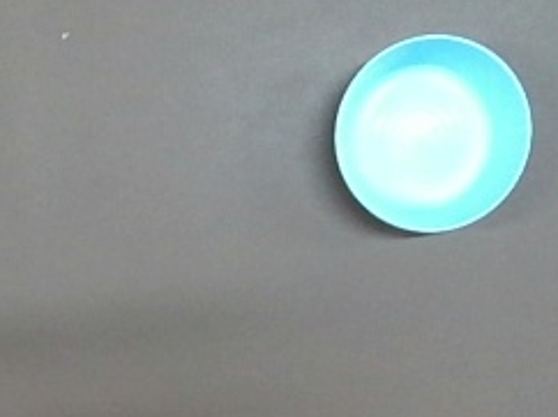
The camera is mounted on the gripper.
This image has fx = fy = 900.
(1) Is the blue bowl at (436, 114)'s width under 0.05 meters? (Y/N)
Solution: N
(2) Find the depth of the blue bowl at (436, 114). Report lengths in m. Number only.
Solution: 0.579
